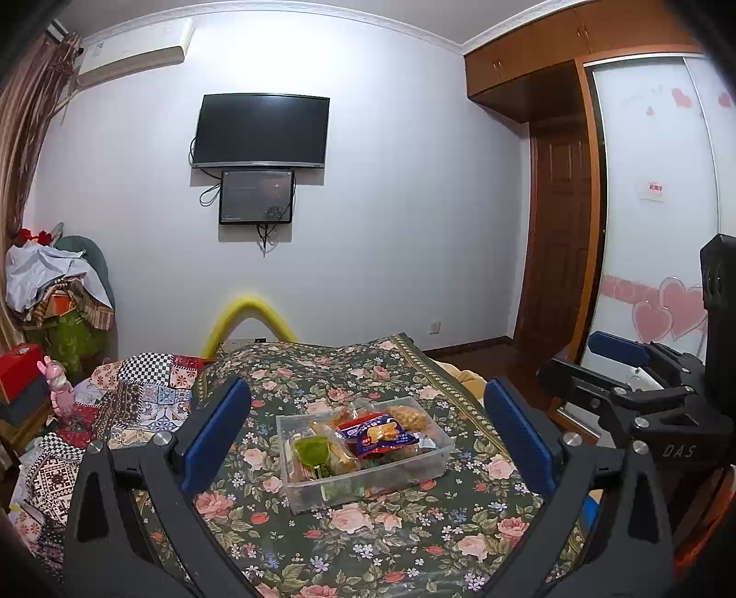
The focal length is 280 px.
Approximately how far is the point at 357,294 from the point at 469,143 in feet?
4.583

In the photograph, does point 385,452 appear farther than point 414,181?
No

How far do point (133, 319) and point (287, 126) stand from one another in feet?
4.675

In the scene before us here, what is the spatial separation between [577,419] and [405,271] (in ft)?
4.642

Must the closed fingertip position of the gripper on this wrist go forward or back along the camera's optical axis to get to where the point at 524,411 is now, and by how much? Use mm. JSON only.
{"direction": "back", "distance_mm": 48}

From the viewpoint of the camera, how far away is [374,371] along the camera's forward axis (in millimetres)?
761

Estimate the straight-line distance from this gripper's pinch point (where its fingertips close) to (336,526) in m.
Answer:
0.324

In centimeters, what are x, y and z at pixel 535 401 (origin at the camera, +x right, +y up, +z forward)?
(106.1, -66.3, 149.2)

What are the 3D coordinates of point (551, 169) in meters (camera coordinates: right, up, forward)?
(1.463, 1.029, 1.753)

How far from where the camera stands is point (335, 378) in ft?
2.293

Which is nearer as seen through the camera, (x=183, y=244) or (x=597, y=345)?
(x=597, y=345)

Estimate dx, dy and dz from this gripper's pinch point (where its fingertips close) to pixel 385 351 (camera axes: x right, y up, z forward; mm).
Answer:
(49, -131, 733)

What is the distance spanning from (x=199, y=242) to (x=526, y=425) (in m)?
1.630

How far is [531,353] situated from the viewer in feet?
6.848

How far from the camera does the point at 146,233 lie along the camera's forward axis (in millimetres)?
1186

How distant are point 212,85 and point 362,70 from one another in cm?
93.6

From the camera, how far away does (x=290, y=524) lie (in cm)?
29.2

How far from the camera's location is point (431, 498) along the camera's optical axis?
340 mm

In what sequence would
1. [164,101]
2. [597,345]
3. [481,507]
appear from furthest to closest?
[164,101], [481,507], [597,345]

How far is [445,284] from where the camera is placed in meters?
1.998

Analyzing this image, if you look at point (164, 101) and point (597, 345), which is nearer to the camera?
point (597, 345)

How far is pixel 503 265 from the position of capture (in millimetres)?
2184

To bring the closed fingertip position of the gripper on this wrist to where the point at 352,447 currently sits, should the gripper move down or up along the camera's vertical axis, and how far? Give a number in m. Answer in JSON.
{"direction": "down", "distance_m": 0.190}

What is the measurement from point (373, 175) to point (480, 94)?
1.113 metres

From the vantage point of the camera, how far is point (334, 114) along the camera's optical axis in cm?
141.3

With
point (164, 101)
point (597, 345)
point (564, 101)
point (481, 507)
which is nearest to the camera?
point (597, 345)

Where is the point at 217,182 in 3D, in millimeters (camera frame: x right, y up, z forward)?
(-822, 621, 1288)
